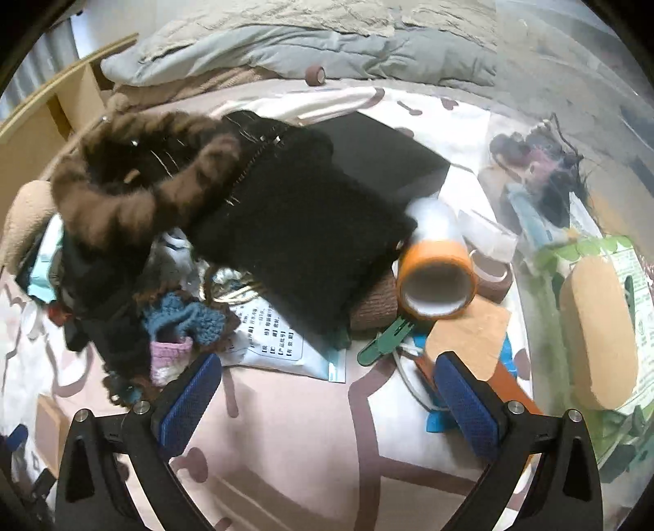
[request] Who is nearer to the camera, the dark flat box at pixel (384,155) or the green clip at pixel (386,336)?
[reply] The green clip
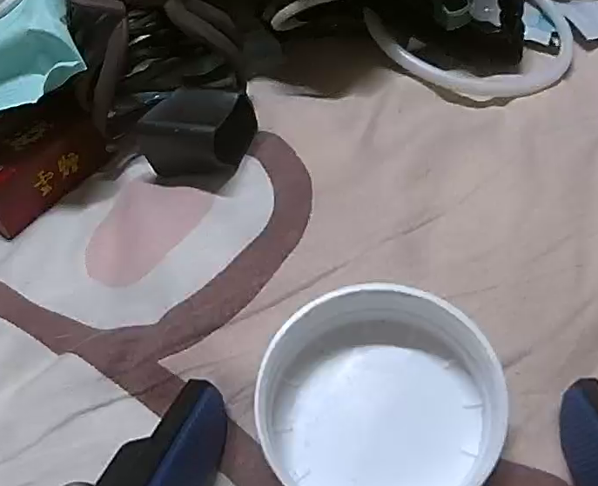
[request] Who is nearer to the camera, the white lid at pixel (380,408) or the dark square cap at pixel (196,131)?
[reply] The white lid
